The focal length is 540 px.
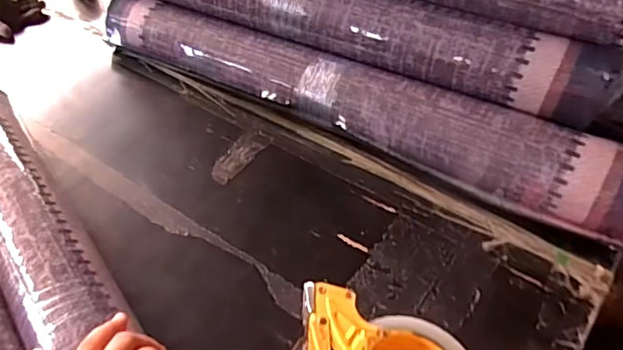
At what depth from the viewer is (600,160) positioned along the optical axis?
590mm

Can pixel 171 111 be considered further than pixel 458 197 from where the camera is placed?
Yes

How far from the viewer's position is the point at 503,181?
62.8cm

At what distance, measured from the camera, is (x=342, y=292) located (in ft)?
1.661

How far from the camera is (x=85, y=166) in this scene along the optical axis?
0.706 m

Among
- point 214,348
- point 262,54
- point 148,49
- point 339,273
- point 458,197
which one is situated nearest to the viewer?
point 214,348

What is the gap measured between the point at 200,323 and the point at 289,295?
3.83 inches

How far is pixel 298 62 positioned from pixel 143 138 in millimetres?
244

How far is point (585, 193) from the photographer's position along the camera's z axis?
58.9 centimetres

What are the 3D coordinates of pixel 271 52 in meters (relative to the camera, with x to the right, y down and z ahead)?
(-0.058, -0.168, 0.741)

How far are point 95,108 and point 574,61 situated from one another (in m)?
0.641

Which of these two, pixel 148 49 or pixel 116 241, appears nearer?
pixel 116 241

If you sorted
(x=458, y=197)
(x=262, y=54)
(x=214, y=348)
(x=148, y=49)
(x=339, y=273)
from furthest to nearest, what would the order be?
(x=148, y=49) > (x=262, y=54) > (x=458, y=197) > (x=339, y=273) > (x=214, y=348)

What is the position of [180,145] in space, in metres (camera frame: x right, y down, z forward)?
(-0.183, -0.041, 0.732)

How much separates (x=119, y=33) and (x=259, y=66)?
286mm

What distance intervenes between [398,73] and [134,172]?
365mm

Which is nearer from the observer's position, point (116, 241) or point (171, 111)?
point (116, 241)

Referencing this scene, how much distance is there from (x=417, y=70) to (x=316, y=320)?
1.125ft

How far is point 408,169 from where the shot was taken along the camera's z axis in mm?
692

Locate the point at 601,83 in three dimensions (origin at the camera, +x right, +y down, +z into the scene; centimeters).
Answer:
(29.6, -9.4, 59.7)

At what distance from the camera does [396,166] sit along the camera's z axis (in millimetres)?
694

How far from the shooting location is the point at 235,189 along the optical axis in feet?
2.202

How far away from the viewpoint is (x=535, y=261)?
0.599 meters
